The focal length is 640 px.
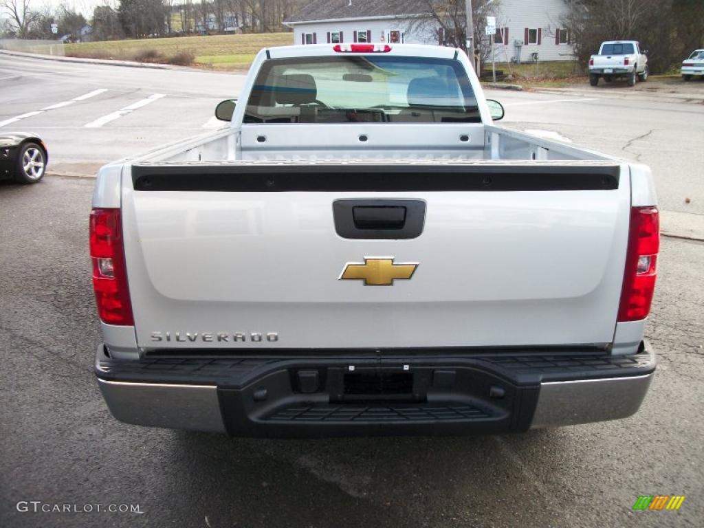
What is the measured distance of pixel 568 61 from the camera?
46.9m

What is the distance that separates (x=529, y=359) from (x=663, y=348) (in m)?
2.42

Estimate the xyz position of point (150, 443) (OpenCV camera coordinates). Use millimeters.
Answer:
(-1087, 969, 3428)

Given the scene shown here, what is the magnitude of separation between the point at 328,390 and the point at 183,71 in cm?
3976

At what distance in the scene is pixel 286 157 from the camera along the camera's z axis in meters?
4.84

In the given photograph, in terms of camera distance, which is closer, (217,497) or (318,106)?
(217,497)

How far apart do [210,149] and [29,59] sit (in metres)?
56.6

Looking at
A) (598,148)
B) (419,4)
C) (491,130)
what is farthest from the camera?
(419,4)

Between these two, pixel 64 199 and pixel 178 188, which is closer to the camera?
pixel 178 188

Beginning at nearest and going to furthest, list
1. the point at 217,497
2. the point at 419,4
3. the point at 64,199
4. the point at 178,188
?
1. the point at 178,188
2. the point at 217,497
3. the point at 64,199
4. the point at 419,4

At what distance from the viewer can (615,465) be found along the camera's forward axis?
3.20 meters

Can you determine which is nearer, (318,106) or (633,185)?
(633,185)

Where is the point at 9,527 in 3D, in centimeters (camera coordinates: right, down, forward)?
(-149, 115, 277)

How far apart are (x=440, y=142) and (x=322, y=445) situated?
2.60 metres

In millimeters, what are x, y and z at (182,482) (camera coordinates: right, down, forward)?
(-819, 1054, 3072)

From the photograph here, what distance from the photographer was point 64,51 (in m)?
61.1

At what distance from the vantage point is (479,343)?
263 cm

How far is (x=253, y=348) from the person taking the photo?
8.63 ft

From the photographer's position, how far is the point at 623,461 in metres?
3.23

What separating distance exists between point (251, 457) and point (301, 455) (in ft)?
0.84

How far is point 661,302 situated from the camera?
17.5 feet

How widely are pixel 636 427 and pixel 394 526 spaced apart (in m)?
1.64

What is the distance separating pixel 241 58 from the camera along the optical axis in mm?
51625
